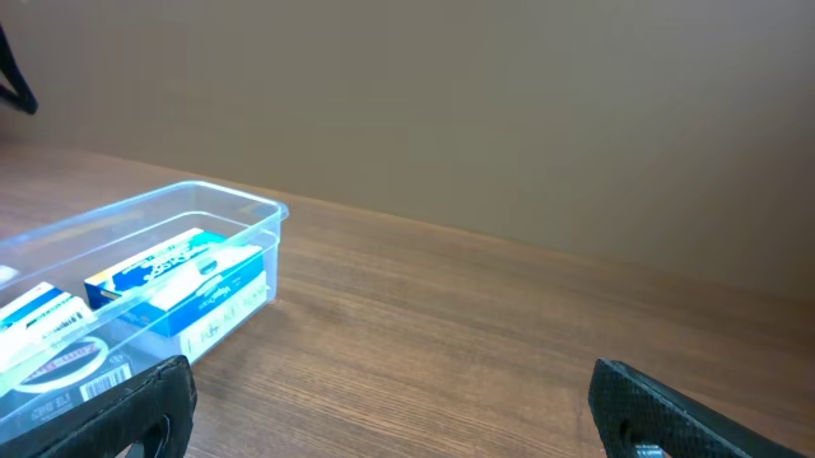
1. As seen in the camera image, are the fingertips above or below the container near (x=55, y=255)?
Below.
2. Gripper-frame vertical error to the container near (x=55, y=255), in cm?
Down: 8.2 cm.
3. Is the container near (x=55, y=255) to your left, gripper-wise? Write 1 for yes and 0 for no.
1
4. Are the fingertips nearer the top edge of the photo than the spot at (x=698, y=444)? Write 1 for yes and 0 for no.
1.
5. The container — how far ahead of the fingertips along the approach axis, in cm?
21.0 cm.
